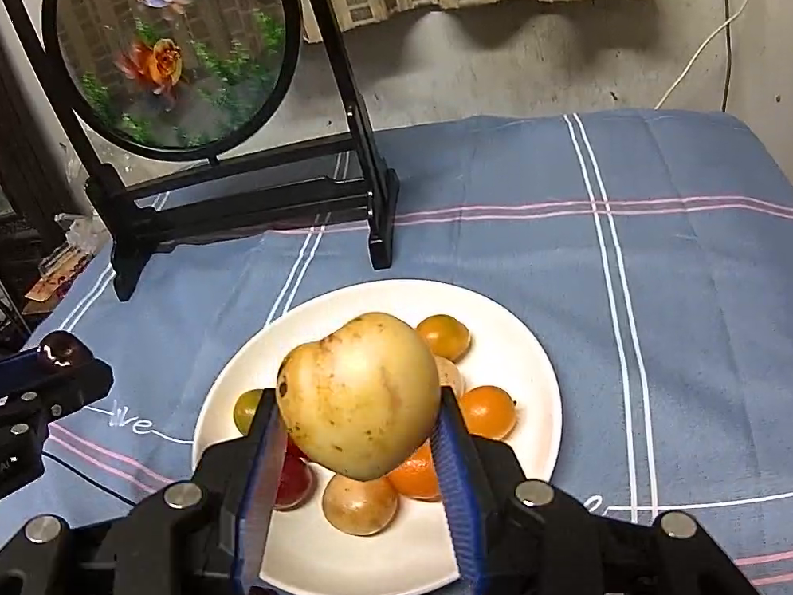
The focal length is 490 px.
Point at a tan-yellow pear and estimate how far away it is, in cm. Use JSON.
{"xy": [356, 392], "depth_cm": 9.9}
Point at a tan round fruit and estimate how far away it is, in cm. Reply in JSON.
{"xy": [356, 507], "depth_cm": 26.5}
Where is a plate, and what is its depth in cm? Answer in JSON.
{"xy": [312, 561], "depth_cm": 26.7}
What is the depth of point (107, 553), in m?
0.064
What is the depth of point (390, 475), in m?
0.279
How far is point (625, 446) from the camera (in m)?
0.264
